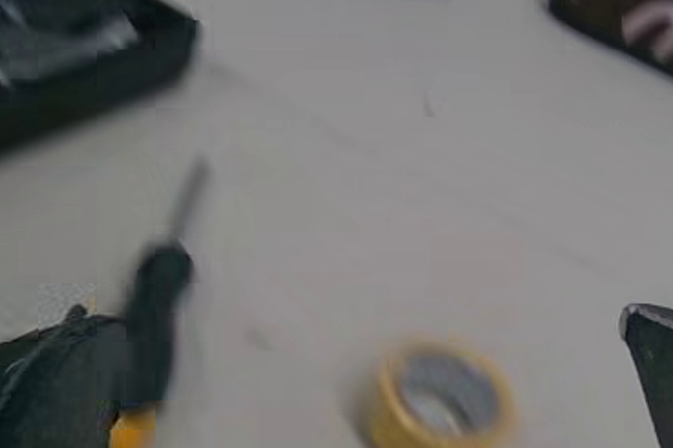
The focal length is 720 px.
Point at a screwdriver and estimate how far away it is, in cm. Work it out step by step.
Position in the image: (161, 282)
Edge pixels: (124, 310), (174, 320)
Size in the image = √((174 − 124)² + (320 − 310)²) = 51 px
Actual size ≈ 1.5 cm
Depth = focal length × actual size ÷ size in the image = 720 × 1.5 ÷ 51 = 21.2 cm
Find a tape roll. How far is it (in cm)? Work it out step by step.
Position in the image: (443, 405)
Edge pixels: (375, 387), (502, 438)
Size in the image = √((502 − 375)² + (438 − 387)²) = 137 px
Actual size ≈ 3.9 cm
Depth = focal length × actual size ÷ size in the image = 720 × 3.9 ÷ 137 = 20.5 cm
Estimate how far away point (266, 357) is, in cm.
21.9
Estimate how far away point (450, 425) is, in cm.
20.8
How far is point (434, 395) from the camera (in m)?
0.213
